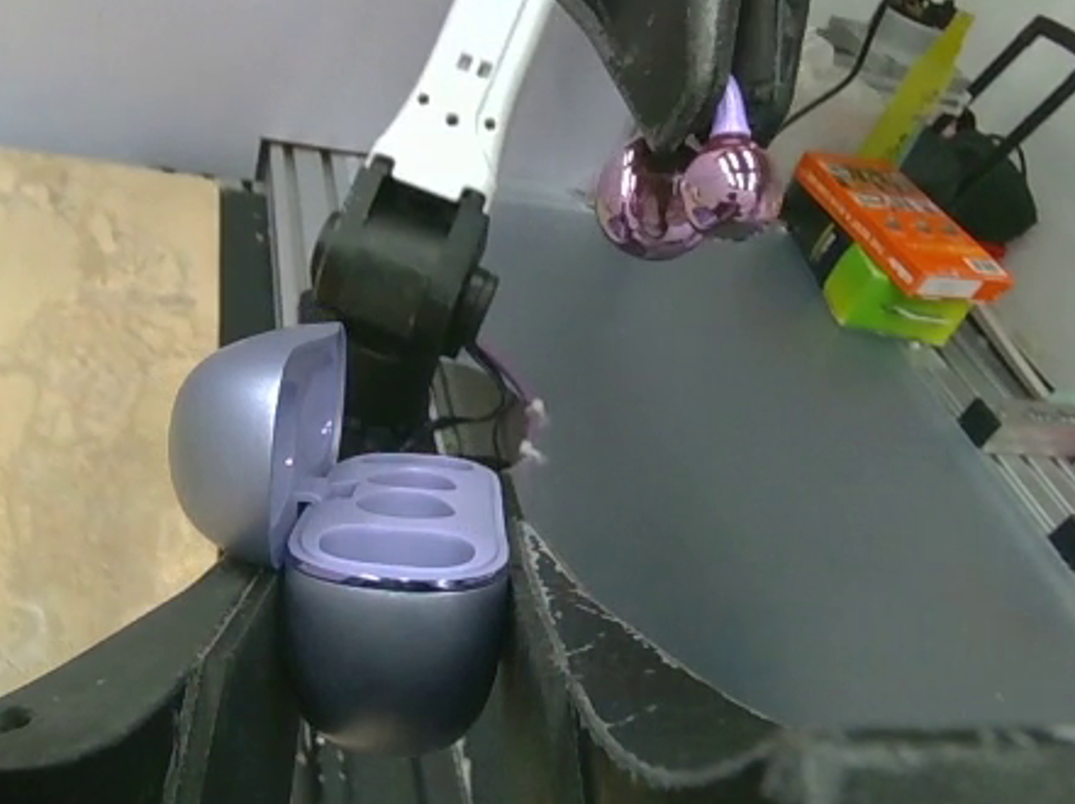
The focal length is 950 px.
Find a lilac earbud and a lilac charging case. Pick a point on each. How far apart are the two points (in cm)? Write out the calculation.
Lilac earbud: at (659, 215), depth: about 13.1 cm
Lilac charging case: at (386, 544), depth: about 11.4 cm
Gap in the image plane: about 5.6 cm
Depth gap = 13.1 - 11.4 = 1.7 cm
Straight-line distance = sqrt(gap in the image plane^2 + depth gap^2) = sqrt(5.6^2 + 1.7^2) = 5.9 cm
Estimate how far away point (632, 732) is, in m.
0.069
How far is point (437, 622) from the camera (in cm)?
10.7
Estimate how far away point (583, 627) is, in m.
0.097
